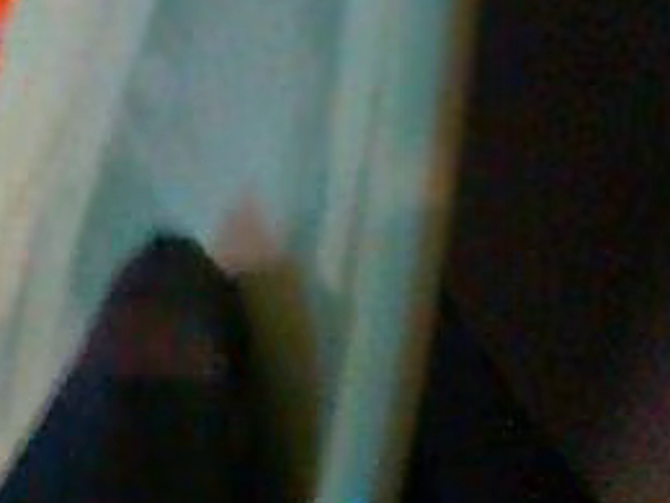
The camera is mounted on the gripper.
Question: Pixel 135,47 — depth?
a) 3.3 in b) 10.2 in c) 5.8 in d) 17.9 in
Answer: c

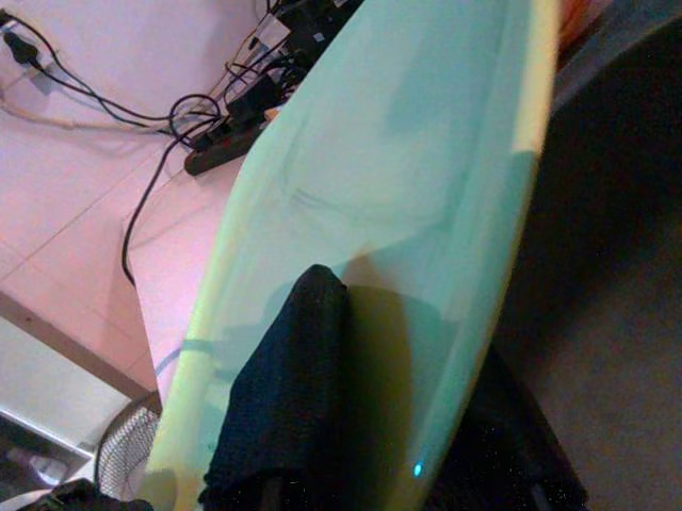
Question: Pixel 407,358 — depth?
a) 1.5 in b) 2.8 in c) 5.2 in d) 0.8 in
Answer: b

